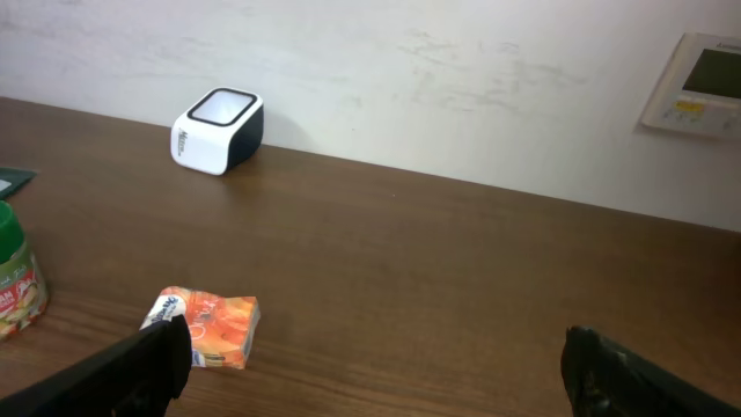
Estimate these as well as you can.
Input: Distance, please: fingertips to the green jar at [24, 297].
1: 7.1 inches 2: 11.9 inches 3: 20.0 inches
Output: 2: 11.9 inches
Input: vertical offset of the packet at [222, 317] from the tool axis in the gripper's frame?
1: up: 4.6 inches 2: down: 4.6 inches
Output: 2: down: 4.6 inches
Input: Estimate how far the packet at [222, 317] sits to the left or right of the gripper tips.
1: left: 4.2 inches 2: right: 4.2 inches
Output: 1: left: 4.2 inches
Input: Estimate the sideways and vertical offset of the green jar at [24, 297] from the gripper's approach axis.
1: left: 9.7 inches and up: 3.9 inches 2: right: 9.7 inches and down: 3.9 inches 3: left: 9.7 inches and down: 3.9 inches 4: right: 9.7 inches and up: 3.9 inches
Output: 3: left: 9.7 inches and down: 3.9 inches
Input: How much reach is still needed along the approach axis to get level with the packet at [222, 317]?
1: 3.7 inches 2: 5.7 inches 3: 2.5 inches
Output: 2: 5.7 inches
